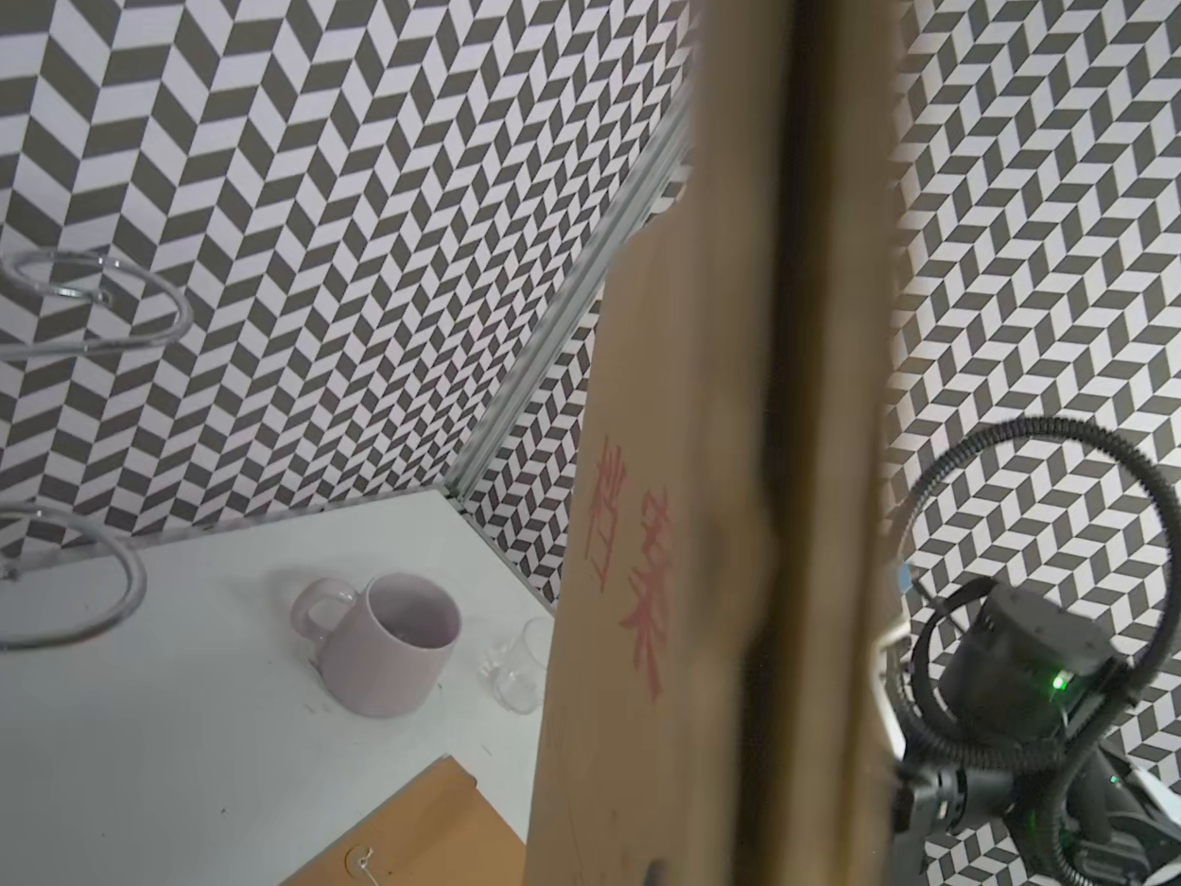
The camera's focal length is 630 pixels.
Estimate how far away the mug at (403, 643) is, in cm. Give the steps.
Real span: about 12.1 cm
Edge pixels: (316, 651), (456, 639)
Span in pixels = sqrt((456 - 316)^2 + (651 - 639)^2) = 141 px
Depth = focal length * real span / span in pixels = 630 * 12.1 / 141 = 54.1 cm
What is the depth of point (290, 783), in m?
0.489
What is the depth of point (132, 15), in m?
0.331
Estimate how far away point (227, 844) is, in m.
0.436
